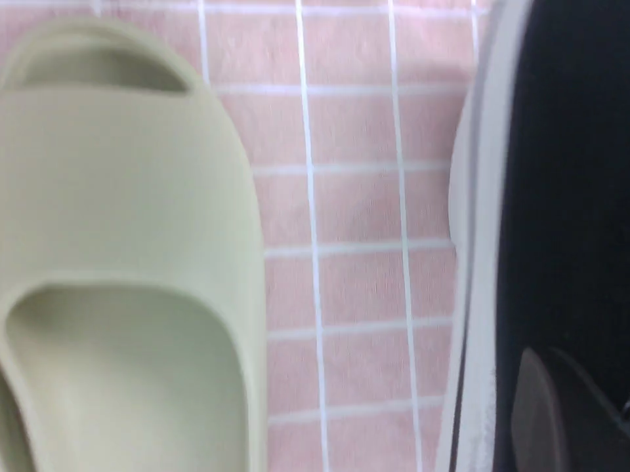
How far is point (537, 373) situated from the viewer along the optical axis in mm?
104

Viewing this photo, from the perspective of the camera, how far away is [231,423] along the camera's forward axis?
26.0cm

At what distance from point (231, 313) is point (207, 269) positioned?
2.1 cm

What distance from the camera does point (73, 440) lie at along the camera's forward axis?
249mm

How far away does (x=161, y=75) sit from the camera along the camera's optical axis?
272 millimetres

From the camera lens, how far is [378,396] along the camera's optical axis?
0.977ft

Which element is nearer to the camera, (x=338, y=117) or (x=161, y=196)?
(x=161, y=196)

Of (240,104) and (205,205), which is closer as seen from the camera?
(205,205)

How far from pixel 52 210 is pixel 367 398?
0.172 m

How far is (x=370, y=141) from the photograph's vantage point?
1.010ft

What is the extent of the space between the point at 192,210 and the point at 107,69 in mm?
90

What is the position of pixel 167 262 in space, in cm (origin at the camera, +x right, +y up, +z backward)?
(-5.3, -1.0, -21.4)

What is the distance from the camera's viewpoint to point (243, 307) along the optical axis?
242mm

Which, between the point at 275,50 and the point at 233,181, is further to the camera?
the point at 275,50

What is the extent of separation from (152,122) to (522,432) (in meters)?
0.183

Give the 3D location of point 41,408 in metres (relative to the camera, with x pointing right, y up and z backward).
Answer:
(-0.105, -0.066, -0.231)

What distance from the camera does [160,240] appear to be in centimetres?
21.6

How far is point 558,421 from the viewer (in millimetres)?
89

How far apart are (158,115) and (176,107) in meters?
0.010

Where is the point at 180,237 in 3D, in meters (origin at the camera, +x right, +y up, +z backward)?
(-0.049, -0.001, -0.220)

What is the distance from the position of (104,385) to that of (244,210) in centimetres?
9.8
